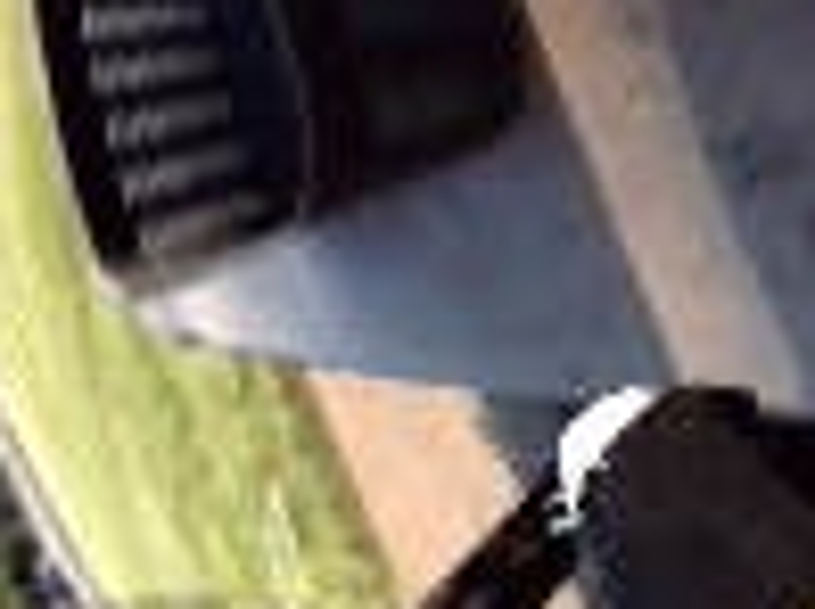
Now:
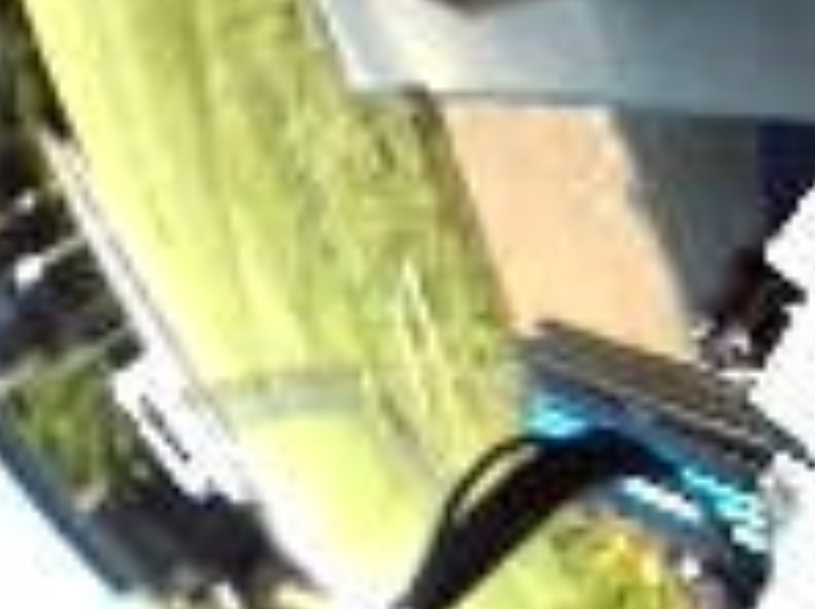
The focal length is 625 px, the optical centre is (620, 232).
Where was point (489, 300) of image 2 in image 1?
[354, 530]
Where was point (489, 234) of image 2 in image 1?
[348, 461]
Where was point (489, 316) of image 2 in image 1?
[357, 546]
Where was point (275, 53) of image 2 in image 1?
hidden
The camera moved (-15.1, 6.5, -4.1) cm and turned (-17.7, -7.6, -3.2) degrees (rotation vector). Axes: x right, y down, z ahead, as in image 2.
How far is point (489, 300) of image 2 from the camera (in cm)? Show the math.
Match in image 1: (354, 530)
Lens distortion: too large to triangulate
Depth by eye ≈ 201.1 cm
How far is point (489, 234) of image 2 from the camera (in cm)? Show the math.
Match in image 1: (348, 461)
Lens distortion: too large to triangulate
Depth by eye ≈ 182.8 cm
